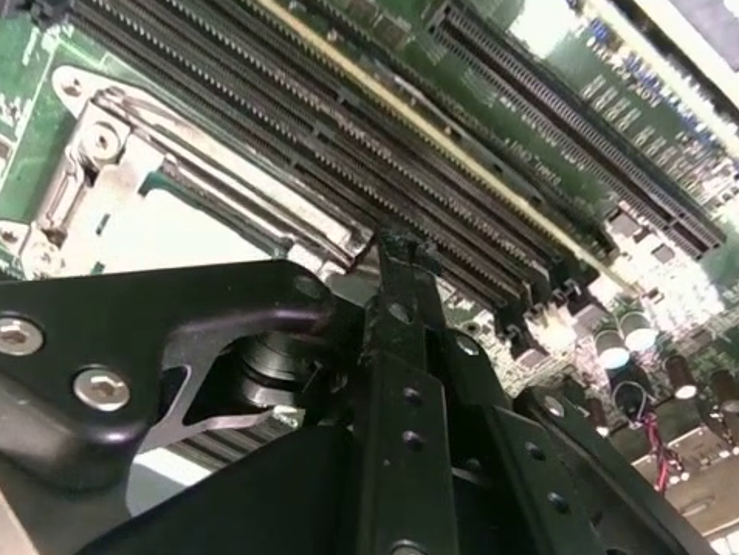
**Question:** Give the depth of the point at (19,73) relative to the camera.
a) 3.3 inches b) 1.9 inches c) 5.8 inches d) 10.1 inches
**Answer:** c

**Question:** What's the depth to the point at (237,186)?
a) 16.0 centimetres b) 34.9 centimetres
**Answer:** a

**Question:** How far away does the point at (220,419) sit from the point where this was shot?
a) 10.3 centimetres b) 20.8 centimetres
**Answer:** a

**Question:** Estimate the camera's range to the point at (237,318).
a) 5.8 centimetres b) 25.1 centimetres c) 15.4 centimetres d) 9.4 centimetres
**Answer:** d

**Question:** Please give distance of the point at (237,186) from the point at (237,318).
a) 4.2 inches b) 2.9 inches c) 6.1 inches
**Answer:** b

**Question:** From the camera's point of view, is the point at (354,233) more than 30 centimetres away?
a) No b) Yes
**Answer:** a

